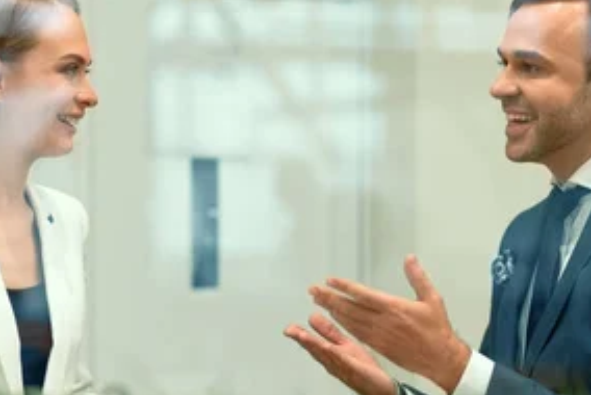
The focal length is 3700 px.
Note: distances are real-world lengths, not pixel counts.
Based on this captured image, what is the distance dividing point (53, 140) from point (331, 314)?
1.51 ft

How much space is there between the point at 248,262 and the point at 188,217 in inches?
4.2

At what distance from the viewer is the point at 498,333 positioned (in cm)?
484

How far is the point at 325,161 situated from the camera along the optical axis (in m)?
5.02

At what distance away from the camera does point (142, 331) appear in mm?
5107

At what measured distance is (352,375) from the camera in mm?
4939

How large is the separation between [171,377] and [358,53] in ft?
1.73

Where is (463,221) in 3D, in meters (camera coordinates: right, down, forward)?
(0.22, 0.03, 4.93)

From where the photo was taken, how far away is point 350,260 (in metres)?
5.00

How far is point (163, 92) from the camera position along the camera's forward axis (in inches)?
200

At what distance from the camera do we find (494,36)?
16.2 feet

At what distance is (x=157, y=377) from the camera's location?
5.12m

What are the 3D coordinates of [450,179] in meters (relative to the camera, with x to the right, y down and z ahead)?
(0.21, -0.02, 4.94)

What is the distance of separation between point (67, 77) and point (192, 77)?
177mm

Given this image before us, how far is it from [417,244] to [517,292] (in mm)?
176

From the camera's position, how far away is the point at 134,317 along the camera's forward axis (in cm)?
510

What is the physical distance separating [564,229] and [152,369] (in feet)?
2.16

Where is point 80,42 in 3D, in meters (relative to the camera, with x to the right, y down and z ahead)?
(-0.30, -0.21, 5.09)
